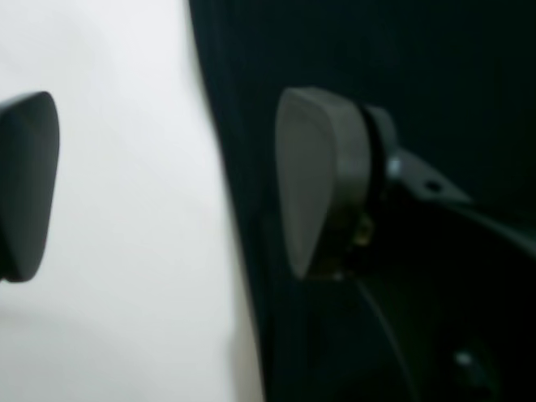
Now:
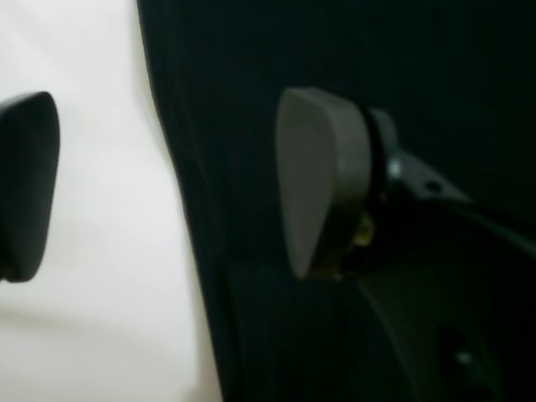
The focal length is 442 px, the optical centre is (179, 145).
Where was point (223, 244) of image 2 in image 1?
[263, 198]
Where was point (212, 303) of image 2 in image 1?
[253, 251]
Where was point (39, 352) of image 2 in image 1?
[94, 304]
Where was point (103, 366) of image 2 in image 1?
[153, 314]
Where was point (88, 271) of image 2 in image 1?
[141, 227]
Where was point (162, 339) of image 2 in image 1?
[208, 286]
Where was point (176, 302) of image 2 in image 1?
[220, 252]
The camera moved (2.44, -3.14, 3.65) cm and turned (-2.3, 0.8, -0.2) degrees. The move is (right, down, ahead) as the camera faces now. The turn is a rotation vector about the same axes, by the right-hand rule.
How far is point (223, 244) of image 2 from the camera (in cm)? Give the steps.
Same point in image 1: (263, 198)
Lens distortion: small
Without the rotation = (263, 198) rotated by (2.3, -0.8, 0.2) degrees = (256, 180)
Parallax in y = 180 - 244 = -64 px
Pixels from centre = 180 - 145 = 35 px
Depth = (focal length * move down - pixels from centre * move ahead) / parallax = (442 * (-3.14) - 35 * 3.65) / (-64) = (-1387.88 - 127.75) / (-64) = -1515.63 / (-64) = 23.7 cm
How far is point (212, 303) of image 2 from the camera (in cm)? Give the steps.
Same point in image 1: (253, 251)
Lens distortion: small
Without the rotation = (253, 251) rotated by (2.3, -0.8, 0.2) degrees = (246, 232)
Parallax in y = 232 - 303 = -71 px
Pixels from centre = 232 - 145 = 87 px
Depth = (focal length * move down - pixels from centre * move ahead) / parallax = (442 * (-3.14) - 87 * 3.65) / (-71) = (-1387.88 - 317.55) / (-71) = -1705.43 / (-71) = 24.0 cm
